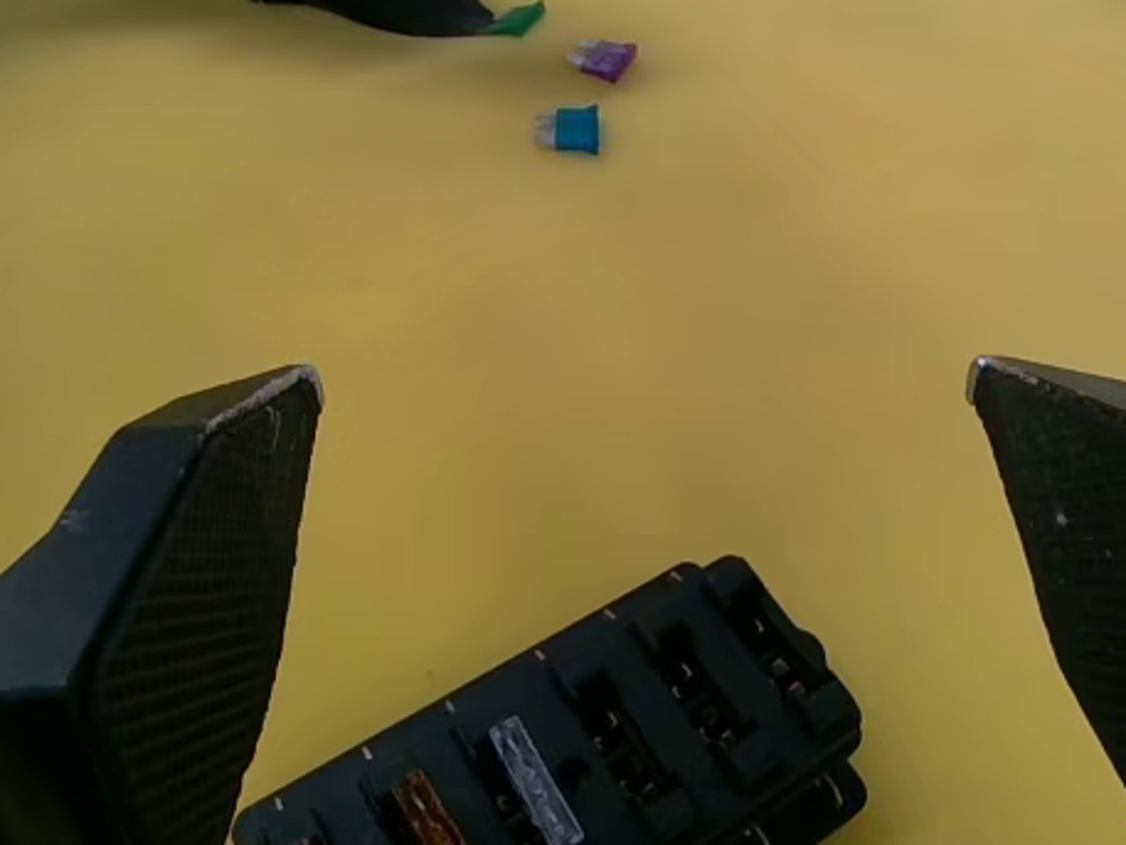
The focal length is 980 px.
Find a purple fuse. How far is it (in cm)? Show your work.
Location: (602, 57)
Edges: (570, 57), (631, 63)
Span in pixels = √((631 - 570)² + (63 - 57)²) = 61 px
Real span ≈ 1.9 cm
Depth = focal length × real span / span in pixels = 980 × 1.9 / 61 = 30.5 cm
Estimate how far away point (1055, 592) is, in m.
0.090
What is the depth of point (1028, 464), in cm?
9.4
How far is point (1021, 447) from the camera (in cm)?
9.6
